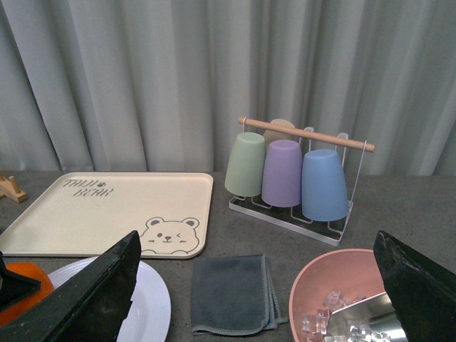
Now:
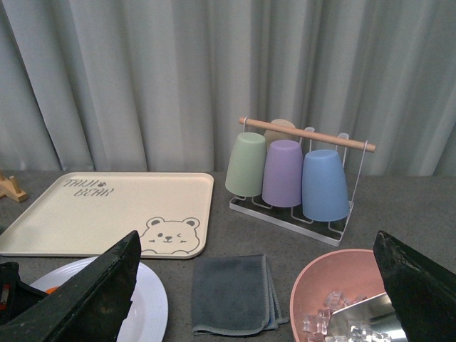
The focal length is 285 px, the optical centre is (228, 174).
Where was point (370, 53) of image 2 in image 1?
[370, 52]
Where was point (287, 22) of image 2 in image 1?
[286, 22]
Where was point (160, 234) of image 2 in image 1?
[160, 234]
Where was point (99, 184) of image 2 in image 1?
[98, 185]
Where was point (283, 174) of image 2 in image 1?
[283, 174]
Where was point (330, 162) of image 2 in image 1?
[330, 161]
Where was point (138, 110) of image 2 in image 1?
[138, 110]
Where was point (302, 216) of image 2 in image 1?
[302, 216]
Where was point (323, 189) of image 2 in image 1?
[323, 189]
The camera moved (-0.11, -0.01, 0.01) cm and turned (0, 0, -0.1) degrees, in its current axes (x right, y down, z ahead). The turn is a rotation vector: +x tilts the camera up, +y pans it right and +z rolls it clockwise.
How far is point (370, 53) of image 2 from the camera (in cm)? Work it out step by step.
Same point in image 1: (370, 52)
Lens distortion: small
Corrected for the turn = (370, 52) rotated by (0, 0, 0.1) degrees = (370, 52)
Shift in y = 52 - 53 = -1 px, too small to triangulate
Depth ≈ 62.7 cm
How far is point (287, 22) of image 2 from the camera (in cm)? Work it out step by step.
Same point in image 1: (286, 22)
Lens distortion: small
Corrected for the turn = (286, 22) rotated by (0, 0, 0.1) degrees = (286, 22)
Shift in x = 286 - 287 = -1 px, too small to triangulate
Depth ≈ 59.2 cm
